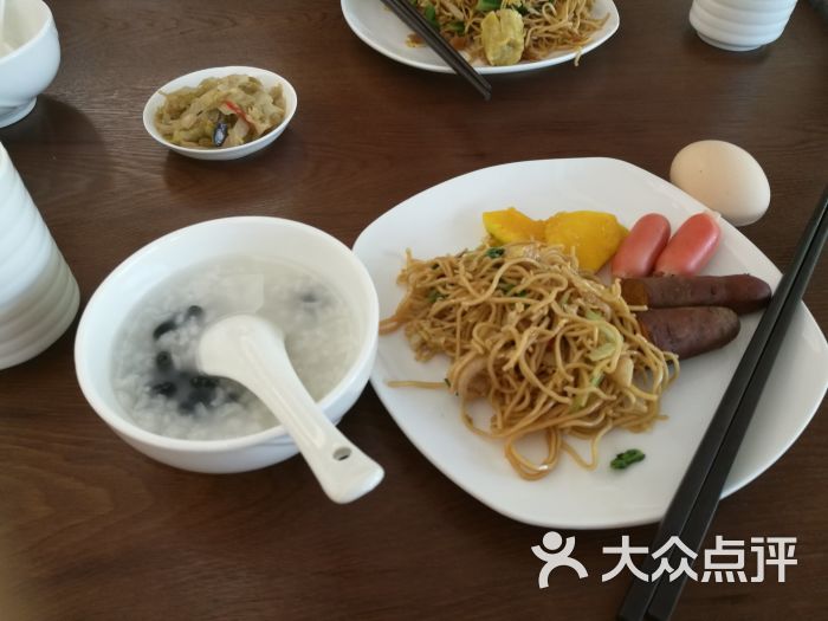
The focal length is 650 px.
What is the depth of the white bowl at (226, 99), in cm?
40.7
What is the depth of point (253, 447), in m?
0.251
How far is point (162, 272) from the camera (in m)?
0.251
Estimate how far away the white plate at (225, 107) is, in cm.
40.7
